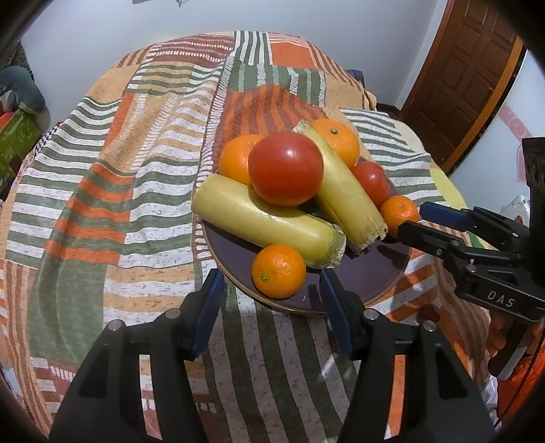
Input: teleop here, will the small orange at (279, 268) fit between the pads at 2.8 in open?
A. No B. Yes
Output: B
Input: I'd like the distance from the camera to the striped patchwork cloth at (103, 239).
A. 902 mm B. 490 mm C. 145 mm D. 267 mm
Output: C
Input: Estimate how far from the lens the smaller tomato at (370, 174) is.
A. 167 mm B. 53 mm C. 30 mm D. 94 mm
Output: A
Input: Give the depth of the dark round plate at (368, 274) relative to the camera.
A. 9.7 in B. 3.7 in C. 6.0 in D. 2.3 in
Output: C
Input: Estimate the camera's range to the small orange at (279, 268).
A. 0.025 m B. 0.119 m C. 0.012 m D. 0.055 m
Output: B
